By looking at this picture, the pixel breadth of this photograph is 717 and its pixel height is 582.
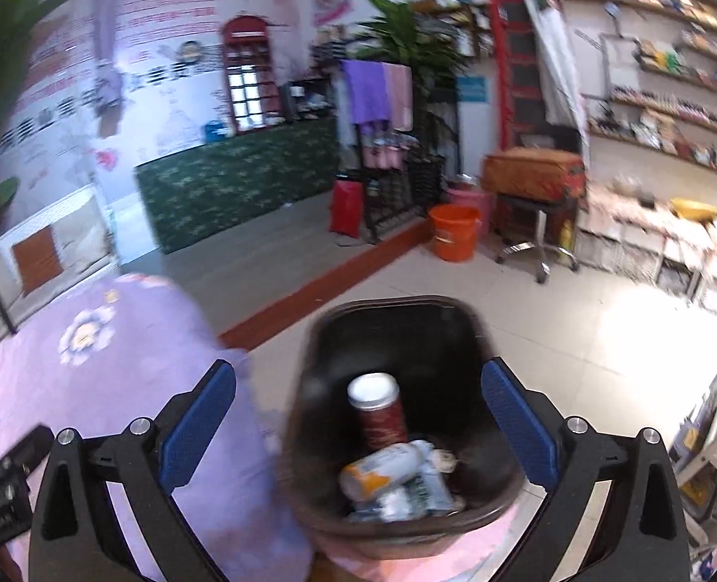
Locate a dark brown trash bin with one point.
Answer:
(329, 349)

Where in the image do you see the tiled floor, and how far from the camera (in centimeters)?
[583,344], 98.4 centimeters

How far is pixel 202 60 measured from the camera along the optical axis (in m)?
1.962

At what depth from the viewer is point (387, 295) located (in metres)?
1.496

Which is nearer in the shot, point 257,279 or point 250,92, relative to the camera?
point 257,279

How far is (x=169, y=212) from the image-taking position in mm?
1992

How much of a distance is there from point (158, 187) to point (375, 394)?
2309mm

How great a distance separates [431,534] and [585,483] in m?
0.169

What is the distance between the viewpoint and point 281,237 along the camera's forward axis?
76.92 inches

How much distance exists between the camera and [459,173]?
214.5 cm

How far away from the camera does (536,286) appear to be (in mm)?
1354

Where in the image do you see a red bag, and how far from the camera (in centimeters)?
(347, 207), 177.7 centimeters

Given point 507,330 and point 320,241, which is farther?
point 320,241

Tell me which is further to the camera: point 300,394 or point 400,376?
point 400,376

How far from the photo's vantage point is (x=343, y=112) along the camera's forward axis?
2.672 metres

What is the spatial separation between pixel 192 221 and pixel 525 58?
2617 millimetres

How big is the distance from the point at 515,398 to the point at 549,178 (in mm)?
1415

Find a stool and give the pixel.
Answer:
(533, 176)

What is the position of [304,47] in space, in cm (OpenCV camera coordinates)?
(-59.9, -262.8, 251.2)

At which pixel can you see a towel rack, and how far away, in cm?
(384, 155), 154.6 cm

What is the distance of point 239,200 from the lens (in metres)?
2.339

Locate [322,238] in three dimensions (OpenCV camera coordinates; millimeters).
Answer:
(-218, -316, 1840)

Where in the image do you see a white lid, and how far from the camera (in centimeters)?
[373,388], 41.8 centimeters
